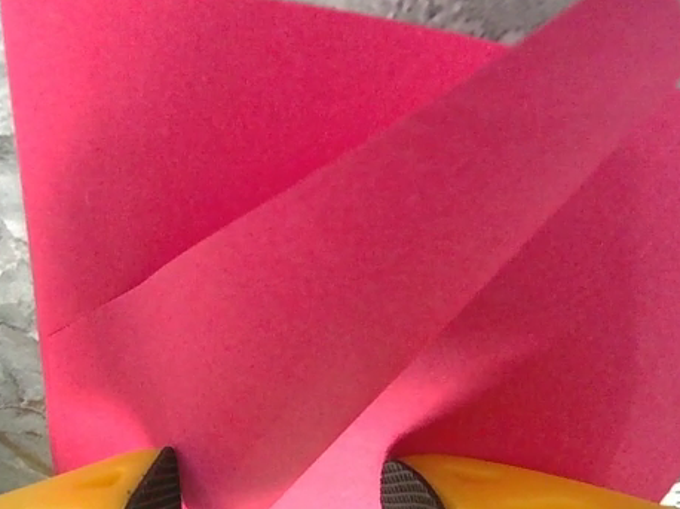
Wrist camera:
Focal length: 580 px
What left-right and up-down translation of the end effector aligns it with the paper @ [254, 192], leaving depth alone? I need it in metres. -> left: 0.005 m / up: 0.048 m
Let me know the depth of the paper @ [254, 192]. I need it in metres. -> 0.072 m
